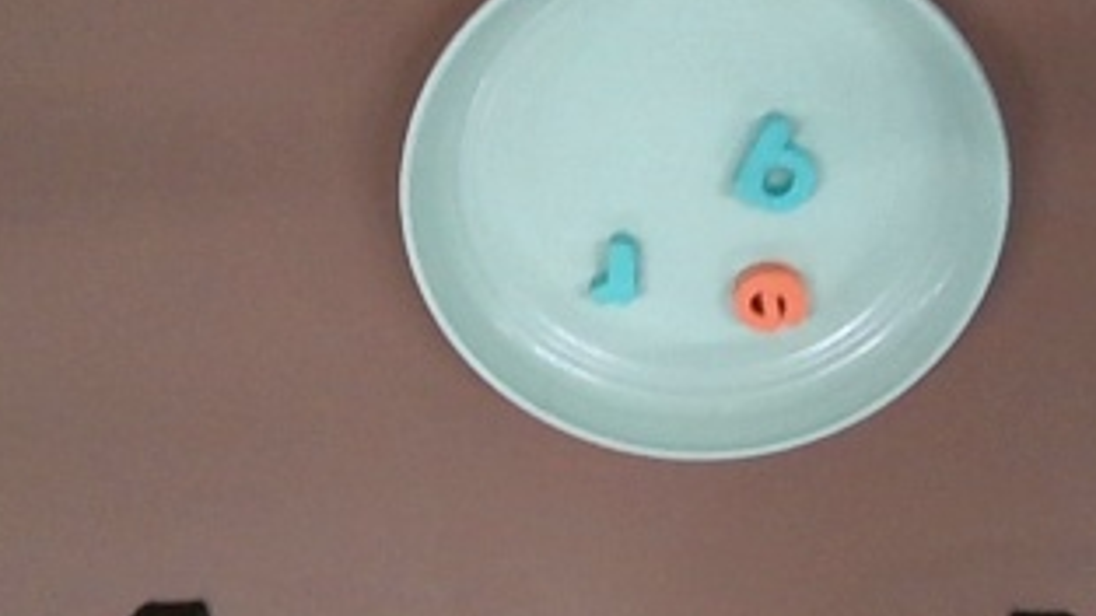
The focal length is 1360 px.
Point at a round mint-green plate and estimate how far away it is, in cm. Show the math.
Pixel: (600, 169)
Edge pixels: (400, 187), (1006, 187)
Size in the image = 1006 - 400 = 606 px
True size: about 19.6 cm
Depth = focal length * true size / size in the image = 1360 * 19.6 / 606 = 44.0 cm
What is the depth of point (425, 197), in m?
0.442
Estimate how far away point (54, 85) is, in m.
0.443
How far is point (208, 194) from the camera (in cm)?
46.2
